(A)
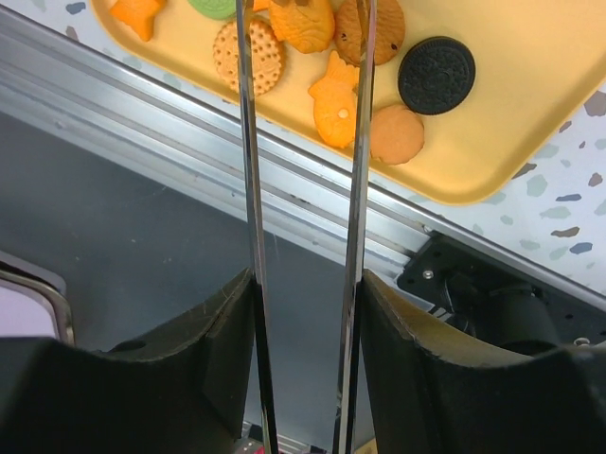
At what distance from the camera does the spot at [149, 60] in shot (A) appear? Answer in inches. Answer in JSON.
{"answer_in": 10.0}
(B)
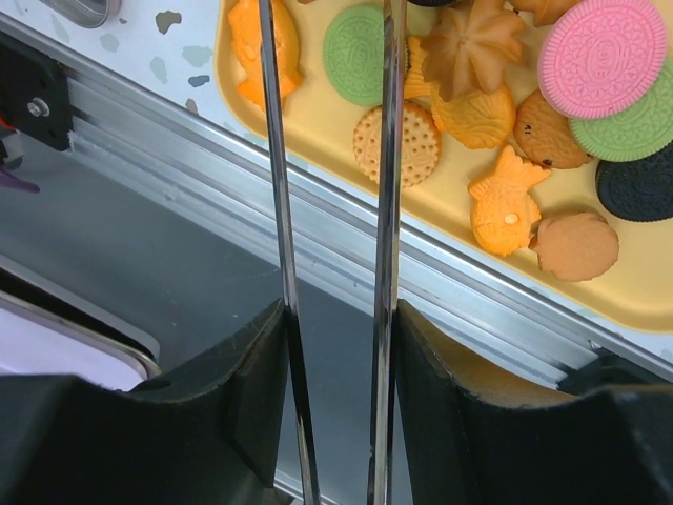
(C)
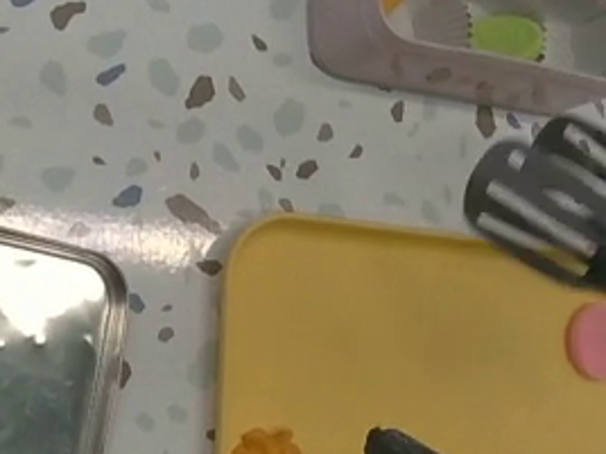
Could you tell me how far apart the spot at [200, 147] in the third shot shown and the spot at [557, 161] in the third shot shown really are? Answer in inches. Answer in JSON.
{"answer_in": 6.5}
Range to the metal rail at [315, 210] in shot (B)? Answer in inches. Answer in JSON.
{"answer_in": 11.0}
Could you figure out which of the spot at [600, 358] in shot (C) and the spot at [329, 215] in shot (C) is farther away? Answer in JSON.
{"answer": "spot at [600, 358] in shot (C)"}
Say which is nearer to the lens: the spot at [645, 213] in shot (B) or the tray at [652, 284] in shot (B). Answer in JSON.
{"answer": "spot at [645, 213] in shot (B)"}
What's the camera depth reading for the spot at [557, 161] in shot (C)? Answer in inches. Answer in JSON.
{"answer_in": 13.5}
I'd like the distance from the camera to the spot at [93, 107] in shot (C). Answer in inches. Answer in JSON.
{"answer_in": 15.8}
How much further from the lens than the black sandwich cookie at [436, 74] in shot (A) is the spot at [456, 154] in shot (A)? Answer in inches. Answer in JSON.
{"answer_in": 1.6}
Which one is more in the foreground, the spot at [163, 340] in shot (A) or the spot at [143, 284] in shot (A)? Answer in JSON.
{"answer": "spot at [163, 340] in shot (A)"}
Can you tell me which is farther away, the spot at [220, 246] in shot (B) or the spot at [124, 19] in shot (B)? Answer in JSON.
{"answer": "spot at [220, 246] in shot (B)"}
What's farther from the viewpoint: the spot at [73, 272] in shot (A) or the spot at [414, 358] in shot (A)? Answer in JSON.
{"answer": "spot at [73, 272] in shot (A)"}
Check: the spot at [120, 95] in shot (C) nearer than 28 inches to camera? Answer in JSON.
{"answer": true}
